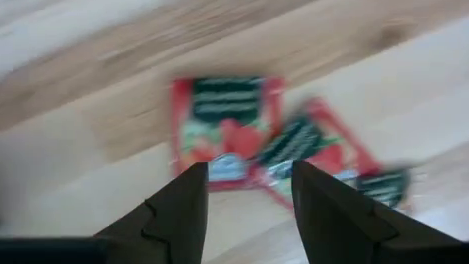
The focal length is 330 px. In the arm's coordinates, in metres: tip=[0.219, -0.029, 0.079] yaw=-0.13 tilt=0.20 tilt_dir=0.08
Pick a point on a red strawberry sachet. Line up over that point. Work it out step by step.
Red strawberry sachet: at (226, 107)
Going straight down, the gripper lands at: (211, 107)
Gap right in the image ≈ 0.009 m
Gap up in the image ≈ -0.001 m
Image right, in the arm's axes = (cos(yaw), sin(yaw)) = (cos(-0.13), sin(-0.13)) = (0.992, -0.130)
Image up, in the arm's axes = (-sin(yaw), cos(yaw)) = (0.130, 0.992)
Move = gap right · image right + gap up · image up = 0.009 · (0.992, -0.130) + (-0.001) · (0.130, 0.992) = (0.009, -0.002) m
Goal = tip + move = (0.219, -0.029) + (0.009, -0.002) = (0.228, -0.031) m
Length of the move = √(0.009² + (-0.002)²) = 0.009 m
Lined up already (within 0.02 m)? 0.009 < 0.02, so yes
